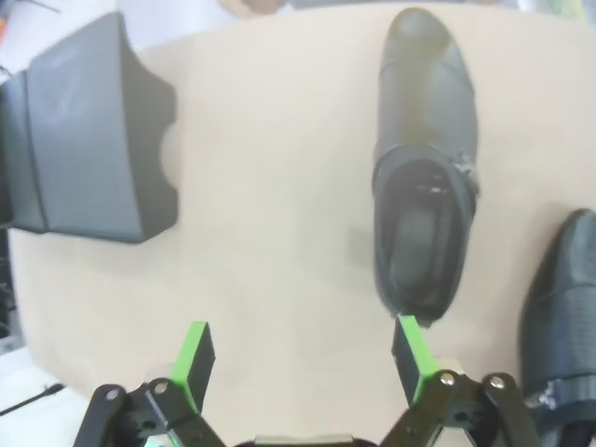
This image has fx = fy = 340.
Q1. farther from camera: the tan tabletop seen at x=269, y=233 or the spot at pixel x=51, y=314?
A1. The spot at pixel x=51, y=314

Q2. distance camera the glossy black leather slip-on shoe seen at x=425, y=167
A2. About 21.5 centimetres

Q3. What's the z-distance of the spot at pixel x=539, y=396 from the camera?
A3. About 21.0 centimetres

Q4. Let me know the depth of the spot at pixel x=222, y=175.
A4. About 36.1 centimetres

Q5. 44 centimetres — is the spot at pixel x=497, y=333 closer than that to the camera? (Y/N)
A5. Y

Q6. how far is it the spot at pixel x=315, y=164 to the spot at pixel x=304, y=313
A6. About 15.2 centimetres

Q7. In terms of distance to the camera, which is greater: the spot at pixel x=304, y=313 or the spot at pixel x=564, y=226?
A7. The spot at pixel x=304, y=313

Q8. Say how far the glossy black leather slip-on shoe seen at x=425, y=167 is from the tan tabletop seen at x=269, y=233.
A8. About 18.2 centimetres

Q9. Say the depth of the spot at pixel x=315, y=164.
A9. About 32.6 centimetres

